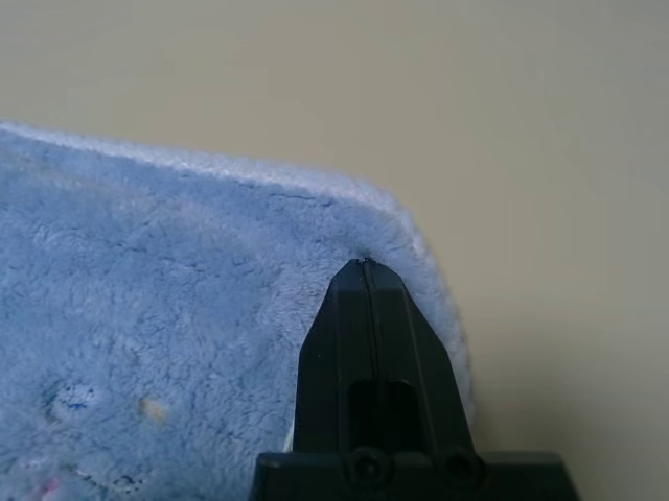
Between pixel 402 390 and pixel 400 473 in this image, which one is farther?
pixel 402 390

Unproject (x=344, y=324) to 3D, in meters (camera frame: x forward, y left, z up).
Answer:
(0.094, -0.004, -0.017)

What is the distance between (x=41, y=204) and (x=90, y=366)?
6.4 cm

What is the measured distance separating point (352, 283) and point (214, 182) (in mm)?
66

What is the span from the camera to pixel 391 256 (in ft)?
0.430

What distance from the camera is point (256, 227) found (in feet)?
0.456

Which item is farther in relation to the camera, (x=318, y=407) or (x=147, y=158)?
(x=147, y=158)

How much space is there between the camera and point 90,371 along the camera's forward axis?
0.129 m

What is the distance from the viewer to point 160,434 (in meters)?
0.122

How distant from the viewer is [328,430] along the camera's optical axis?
2.89 inches

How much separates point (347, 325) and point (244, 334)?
0.164 feet

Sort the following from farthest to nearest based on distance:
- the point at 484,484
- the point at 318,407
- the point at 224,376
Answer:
the point at 224,376 → the point at 318,407 → the point at 484,484

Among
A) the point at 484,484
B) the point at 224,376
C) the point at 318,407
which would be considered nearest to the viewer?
the point at 484,484

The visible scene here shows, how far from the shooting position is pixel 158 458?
0.394 ft

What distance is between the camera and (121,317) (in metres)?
0.134

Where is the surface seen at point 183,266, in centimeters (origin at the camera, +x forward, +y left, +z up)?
(13.9, 4.9, -0.6)

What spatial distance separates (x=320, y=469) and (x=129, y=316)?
0.329 feet

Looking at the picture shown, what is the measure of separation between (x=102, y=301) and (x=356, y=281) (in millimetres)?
87

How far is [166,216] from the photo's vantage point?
0.143m

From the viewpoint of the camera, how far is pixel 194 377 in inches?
5.02

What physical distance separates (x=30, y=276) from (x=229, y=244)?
70 millimetres

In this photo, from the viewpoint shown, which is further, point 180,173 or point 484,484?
point 180,173

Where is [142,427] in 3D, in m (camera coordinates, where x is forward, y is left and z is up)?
(0.123, 0.056, -0.054)
